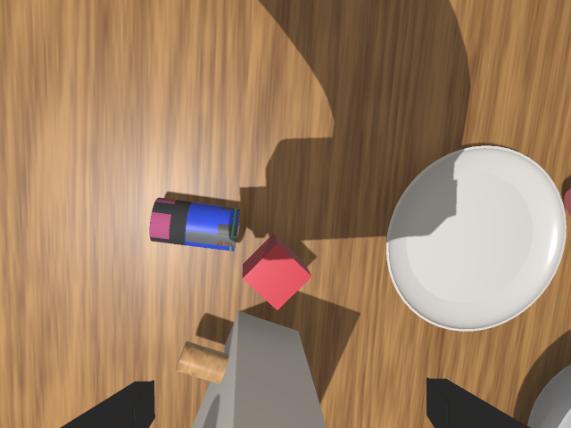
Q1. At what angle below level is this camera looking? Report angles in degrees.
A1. 79

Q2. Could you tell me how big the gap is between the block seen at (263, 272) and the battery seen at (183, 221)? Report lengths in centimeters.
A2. 1.6

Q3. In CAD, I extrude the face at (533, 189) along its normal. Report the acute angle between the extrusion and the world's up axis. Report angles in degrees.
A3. 21

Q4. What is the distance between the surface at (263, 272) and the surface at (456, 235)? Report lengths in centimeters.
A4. 17.0

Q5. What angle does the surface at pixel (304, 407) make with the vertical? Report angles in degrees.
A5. 0

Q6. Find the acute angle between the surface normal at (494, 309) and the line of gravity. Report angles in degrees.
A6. 23

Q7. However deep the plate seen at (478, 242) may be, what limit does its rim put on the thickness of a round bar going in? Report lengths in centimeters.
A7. 15.4

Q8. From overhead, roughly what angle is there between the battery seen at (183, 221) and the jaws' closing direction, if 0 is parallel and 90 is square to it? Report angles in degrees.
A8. 10

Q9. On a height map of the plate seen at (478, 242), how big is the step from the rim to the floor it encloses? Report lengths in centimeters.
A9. 1.1

